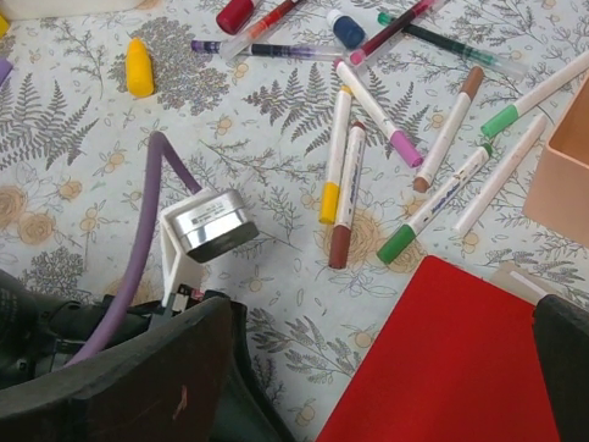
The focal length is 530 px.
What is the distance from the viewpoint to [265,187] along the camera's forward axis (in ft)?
1.405

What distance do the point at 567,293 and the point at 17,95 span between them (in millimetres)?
502

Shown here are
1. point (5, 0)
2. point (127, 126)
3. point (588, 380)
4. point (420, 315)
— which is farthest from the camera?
point (5, 0)

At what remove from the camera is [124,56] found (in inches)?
20.64

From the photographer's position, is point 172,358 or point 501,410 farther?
point 501,410

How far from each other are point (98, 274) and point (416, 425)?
265 millimetres

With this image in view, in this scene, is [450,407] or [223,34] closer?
[450,407]

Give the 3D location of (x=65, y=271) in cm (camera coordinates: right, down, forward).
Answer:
(-17.1, 3.9, 43.5)

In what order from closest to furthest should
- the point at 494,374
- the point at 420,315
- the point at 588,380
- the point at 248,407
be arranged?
1. the point at 588,380
2. the point at 248,407
3. the point at 494,374
4. the point at 420,315

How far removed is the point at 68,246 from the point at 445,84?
0.329 meters

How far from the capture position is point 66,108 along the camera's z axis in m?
0.511

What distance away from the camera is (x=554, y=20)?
43.8cm

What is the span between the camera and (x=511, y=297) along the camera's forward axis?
33.4 centimetres

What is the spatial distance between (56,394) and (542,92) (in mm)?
412

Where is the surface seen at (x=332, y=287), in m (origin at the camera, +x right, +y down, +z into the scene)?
(0.028, 0.048, 0.379)

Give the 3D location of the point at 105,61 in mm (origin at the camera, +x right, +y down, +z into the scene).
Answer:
(-170, -146, 527)

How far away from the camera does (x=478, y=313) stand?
331 mm

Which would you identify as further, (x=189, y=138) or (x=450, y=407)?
(x=189, y=138)

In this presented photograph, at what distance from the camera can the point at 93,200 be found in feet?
1.506

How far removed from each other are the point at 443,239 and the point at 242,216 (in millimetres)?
153

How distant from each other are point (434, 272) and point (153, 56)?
13.13 inches

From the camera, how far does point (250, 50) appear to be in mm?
486

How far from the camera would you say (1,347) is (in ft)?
0.850
